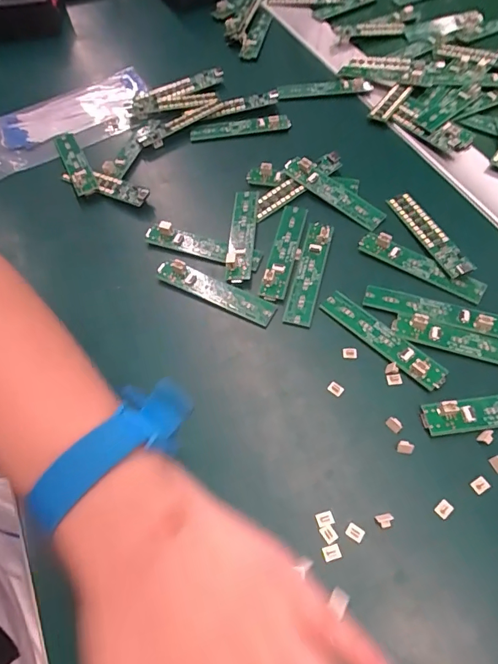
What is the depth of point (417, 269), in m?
0.281
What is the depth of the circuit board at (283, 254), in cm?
29.7
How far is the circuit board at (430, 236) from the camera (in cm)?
29.7
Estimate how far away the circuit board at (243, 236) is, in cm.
30.5
